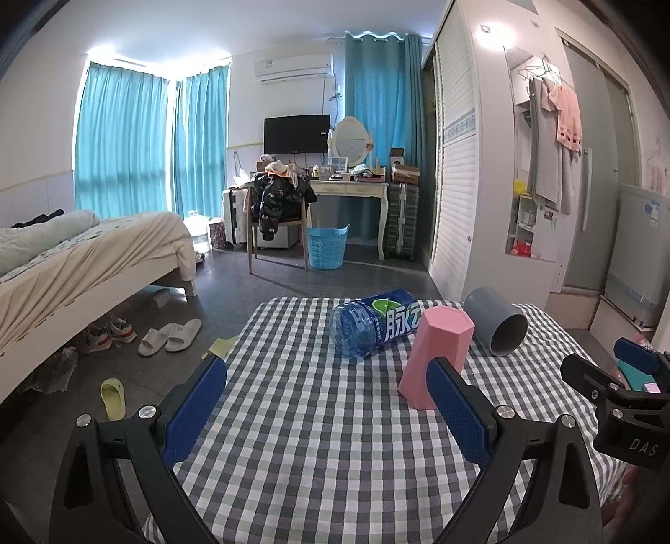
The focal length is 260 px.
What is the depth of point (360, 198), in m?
2.506
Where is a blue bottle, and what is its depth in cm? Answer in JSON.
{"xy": [361, 325], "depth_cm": 28.9}
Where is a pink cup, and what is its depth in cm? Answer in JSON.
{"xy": [445, 329], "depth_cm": 20.6}
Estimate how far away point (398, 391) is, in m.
0.261
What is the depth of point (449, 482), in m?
0.151
